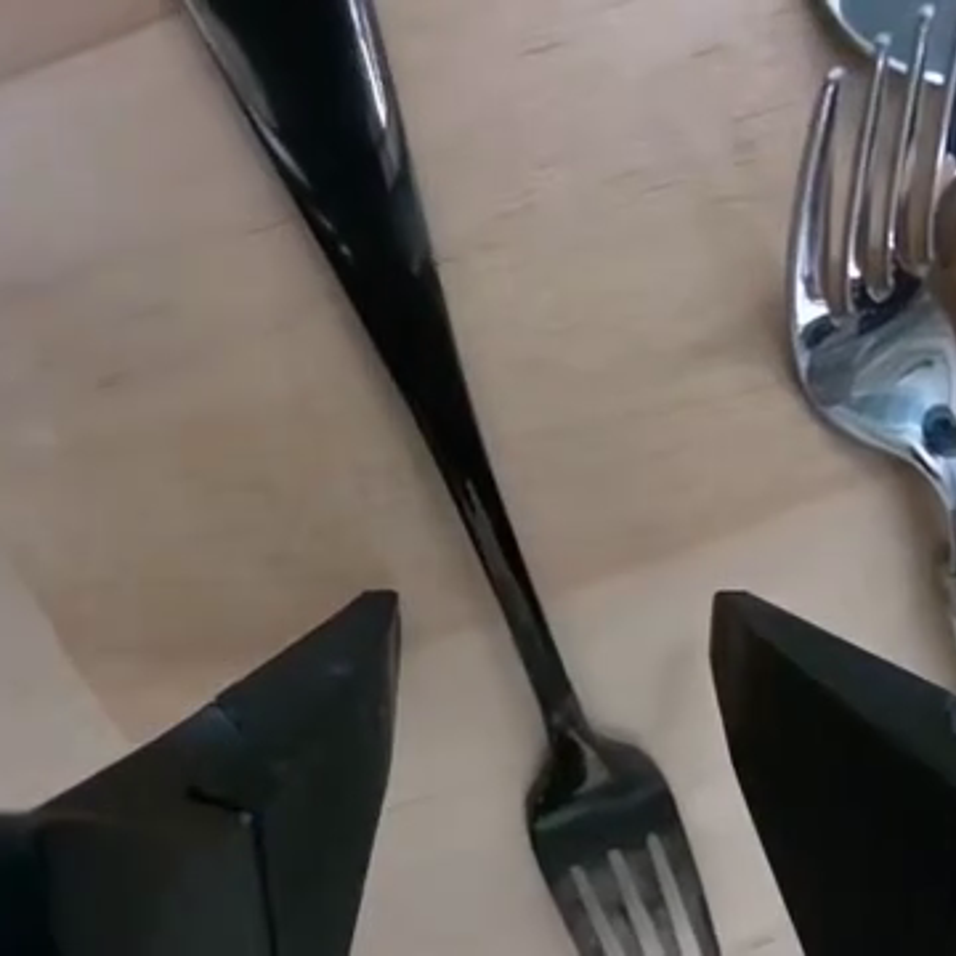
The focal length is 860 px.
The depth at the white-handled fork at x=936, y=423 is 10.8 cm.
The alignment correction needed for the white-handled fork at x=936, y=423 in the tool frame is 4.7 cm right and 2.6 cm up.
